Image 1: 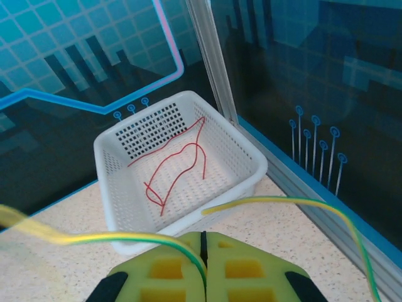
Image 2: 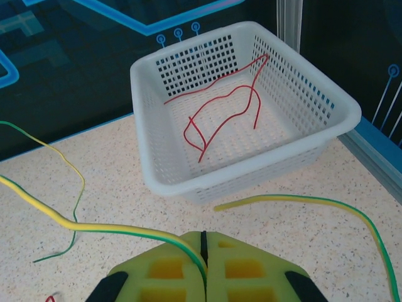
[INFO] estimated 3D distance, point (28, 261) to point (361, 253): 458 mm
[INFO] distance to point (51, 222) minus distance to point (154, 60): -84 mm
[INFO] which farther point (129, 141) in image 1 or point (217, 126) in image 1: point (129, 141) in image 1
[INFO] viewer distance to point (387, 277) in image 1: 321 mm
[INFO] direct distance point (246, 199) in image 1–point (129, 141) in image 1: 329 mm
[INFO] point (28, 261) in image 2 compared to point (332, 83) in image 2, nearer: point (332, 83) in image 2
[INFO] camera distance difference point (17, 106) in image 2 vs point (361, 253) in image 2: 233 mm
